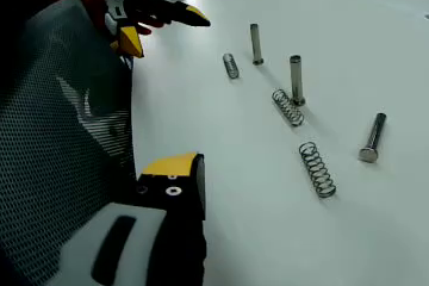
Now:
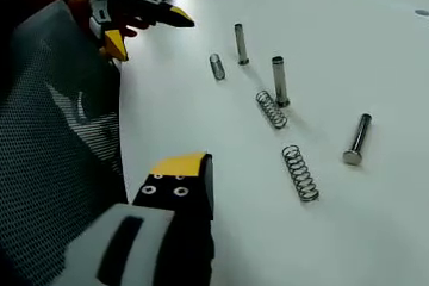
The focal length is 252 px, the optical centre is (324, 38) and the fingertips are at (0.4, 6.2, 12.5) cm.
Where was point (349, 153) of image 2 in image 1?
[366, 150]
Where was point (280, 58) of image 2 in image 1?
[298, 57]
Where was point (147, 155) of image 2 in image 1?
[155, 153]
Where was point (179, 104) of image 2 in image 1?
[192, 102]
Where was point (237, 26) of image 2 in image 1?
[253, 26]
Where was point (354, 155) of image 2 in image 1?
[370, 152]
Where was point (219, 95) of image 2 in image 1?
[233, 94]
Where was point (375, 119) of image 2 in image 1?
[390, 118]
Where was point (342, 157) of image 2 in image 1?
[358, 155]
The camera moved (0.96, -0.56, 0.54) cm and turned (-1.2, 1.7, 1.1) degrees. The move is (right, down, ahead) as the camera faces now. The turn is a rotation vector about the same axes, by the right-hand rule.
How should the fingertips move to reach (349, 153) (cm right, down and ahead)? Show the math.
Same point in image 1: (366, 150)
Lens distortion: too large to triangulate
Estimated depth: about 19.3 cm
Right of the camera: about 2.1 cm
Down from the camera: about 9.6 cm
From the fingertips = (right, down, depth) - fingertips = (2.1, 9.6, 19.3) - (0.4, 6.2, 12.5) = (1.7, 3.4, 6.8) cm
Is that point where the fingertips would close? no
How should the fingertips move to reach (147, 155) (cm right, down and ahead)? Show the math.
Same point in image 1: (155, 153)
Lens distortion: too large to triangulate
Estimated depth: about 18.2 cm
Right of the camera: about -17.4 cm
Down from the camera: about 11.6 cm
From the fingertips = (right, down, depth) - fingertips = (-17.4, 11.6, 18.2) - (0.4, 6.2, 12.5) = (-17.8, 5.4, 5.7) cm
Is that point where the fingertips would close? no
